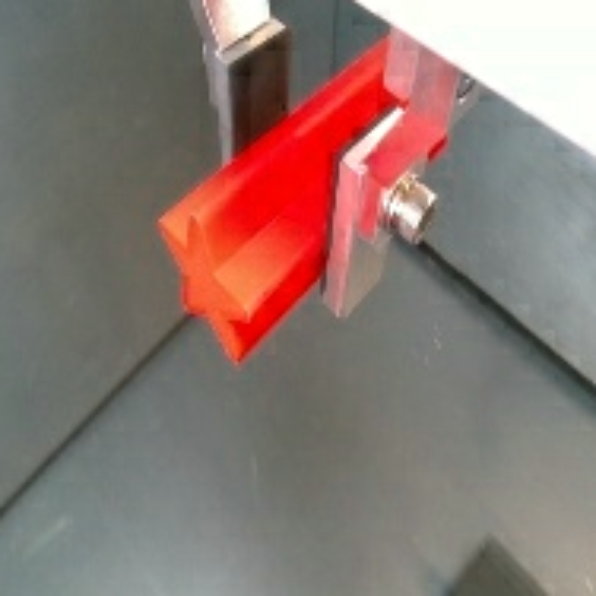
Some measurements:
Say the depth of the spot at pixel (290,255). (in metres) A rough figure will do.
~0.13 metres.
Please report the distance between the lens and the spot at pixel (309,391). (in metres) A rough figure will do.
~0.32 metres.
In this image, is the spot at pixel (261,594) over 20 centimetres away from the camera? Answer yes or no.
Yes.
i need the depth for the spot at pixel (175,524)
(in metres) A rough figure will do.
~0.28 metres.
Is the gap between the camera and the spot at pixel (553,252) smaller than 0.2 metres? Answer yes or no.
No.
